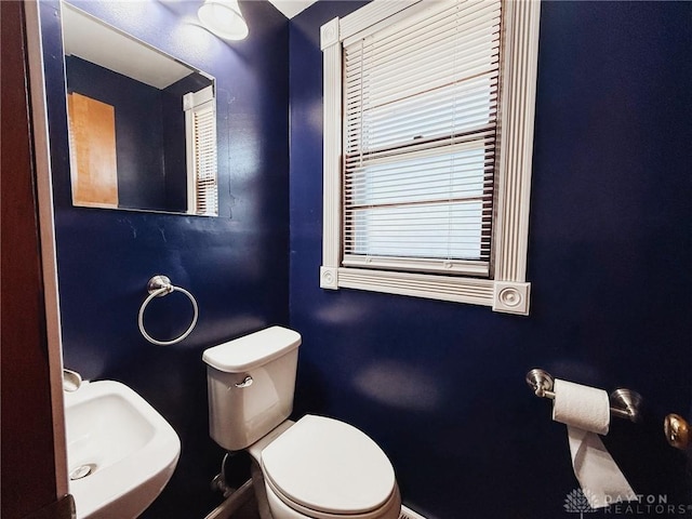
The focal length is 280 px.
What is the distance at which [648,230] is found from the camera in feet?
2.54

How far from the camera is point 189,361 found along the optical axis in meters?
1.12

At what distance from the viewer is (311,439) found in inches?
42.0

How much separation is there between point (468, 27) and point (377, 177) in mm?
598

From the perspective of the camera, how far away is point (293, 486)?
0.87m

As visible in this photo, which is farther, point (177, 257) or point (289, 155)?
point (289, 155)

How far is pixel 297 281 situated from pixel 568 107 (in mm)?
1289

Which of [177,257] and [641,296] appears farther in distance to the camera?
[177,257]

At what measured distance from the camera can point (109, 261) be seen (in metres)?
0.90

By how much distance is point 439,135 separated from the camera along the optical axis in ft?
3.55

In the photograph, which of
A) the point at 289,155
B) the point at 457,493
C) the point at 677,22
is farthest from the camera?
the point at 289,155

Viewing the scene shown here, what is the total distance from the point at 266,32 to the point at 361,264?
1200mm

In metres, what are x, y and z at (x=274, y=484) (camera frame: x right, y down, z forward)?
(-0.23, 0.72, 0.89)

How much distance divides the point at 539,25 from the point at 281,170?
114 cm

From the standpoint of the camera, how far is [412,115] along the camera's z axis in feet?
3.72

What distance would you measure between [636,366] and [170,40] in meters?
1.85

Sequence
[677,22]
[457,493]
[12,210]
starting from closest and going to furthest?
[12,210], [677,22], [457,493]

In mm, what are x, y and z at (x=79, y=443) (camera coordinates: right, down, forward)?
(-748, 517, 783)

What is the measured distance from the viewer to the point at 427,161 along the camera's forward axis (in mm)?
1117

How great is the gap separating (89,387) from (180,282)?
40cm

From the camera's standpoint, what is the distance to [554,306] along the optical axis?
0.90 metres

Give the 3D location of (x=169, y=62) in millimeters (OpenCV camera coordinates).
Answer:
(-642, -716, 1013)
